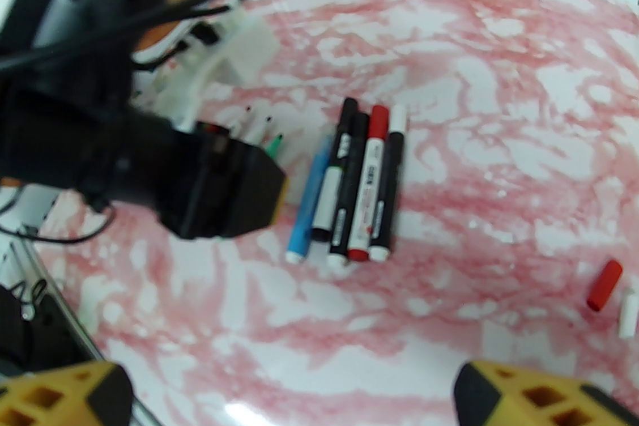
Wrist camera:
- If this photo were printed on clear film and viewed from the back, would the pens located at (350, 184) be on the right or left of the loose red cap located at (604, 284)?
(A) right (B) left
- A
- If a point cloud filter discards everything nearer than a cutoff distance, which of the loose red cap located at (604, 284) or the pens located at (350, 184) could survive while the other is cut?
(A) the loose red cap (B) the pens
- B
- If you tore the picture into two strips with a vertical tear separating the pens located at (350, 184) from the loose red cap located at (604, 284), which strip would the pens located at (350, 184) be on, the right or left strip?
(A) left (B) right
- A
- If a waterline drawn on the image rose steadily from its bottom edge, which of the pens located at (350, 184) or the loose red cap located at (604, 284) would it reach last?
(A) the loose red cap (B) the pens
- B
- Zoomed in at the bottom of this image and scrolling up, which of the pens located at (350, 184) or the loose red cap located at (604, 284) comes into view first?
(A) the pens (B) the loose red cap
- B
